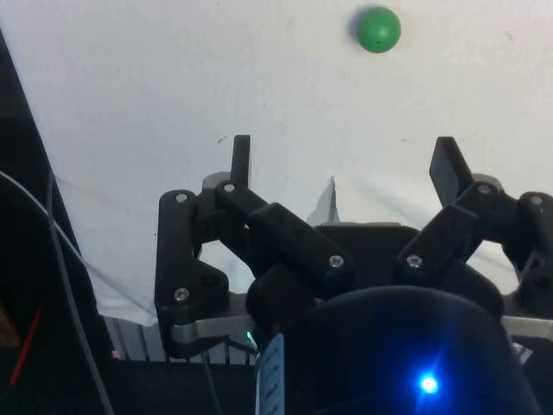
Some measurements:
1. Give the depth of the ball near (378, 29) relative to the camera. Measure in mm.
approx. 512 mm
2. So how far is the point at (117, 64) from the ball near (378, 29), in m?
approx. 0.286 m
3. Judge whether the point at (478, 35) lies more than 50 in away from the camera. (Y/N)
N
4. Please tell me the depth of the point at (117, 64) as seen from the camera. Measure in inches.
approx. 23.2 in
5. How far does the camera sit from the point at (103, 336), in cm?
approx. 104.1 cm
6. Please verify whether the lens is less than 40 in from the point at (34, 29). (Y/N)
Y
